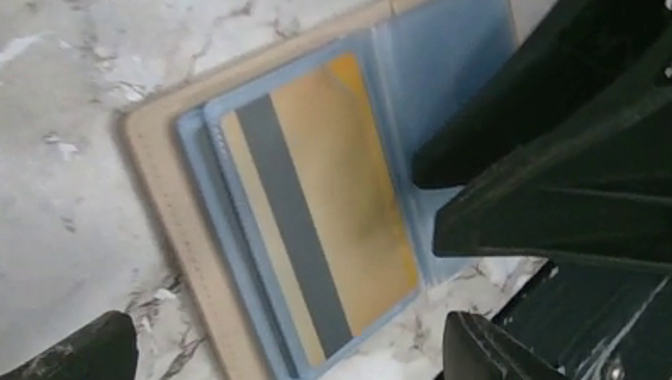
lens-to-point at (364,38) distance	0.239 m
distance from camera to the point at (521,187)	0.207 m
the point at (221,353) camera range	0.216 m
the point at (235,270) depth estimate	0.212 m
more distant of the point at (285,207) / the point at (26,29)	the point at (285,207)
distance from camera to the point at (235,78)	0.215 m
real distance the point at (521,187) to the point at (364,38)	0.072 m
